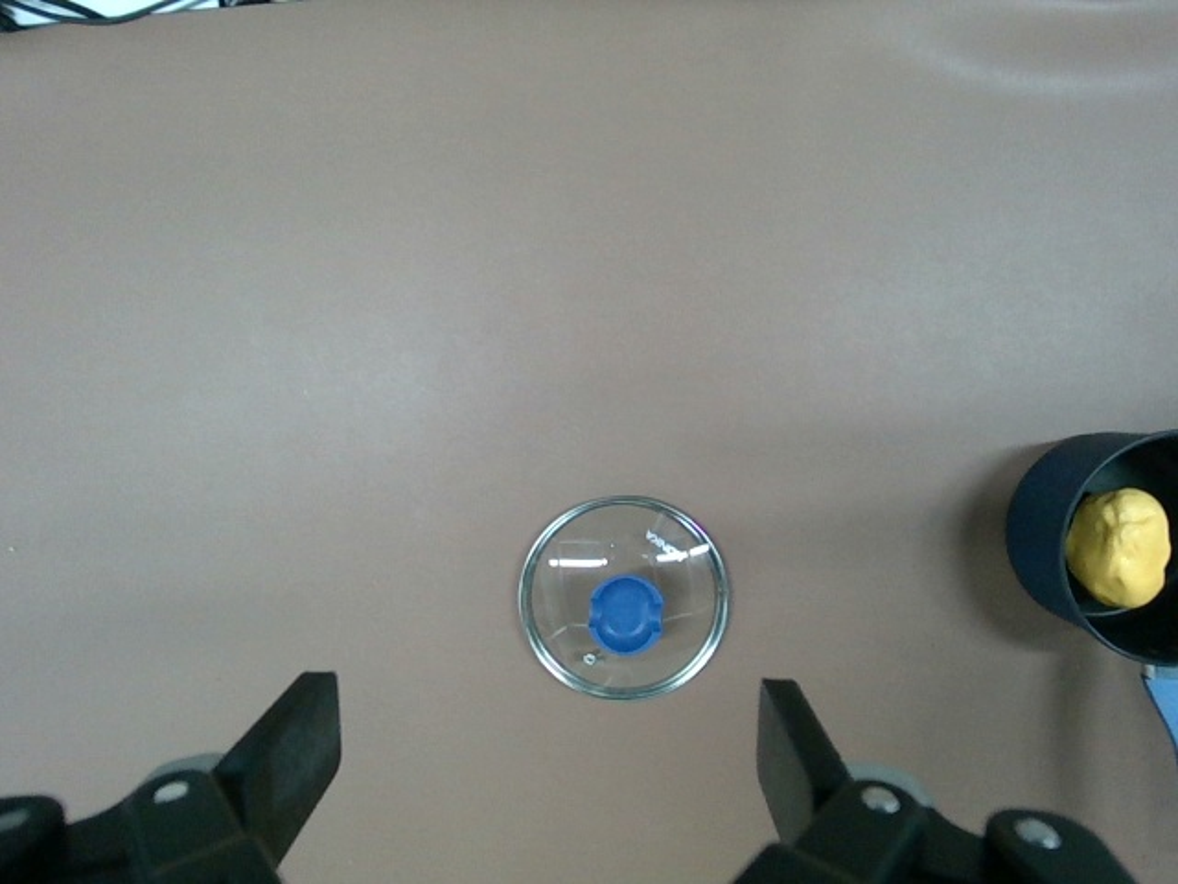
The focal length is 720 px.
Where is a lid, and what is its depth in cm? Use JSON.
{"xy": [623, 584], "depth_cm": 54.2}
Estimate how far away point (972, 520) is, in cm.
58.6
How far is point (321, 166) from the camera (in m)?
0.579
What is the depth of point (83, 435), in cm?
59.6
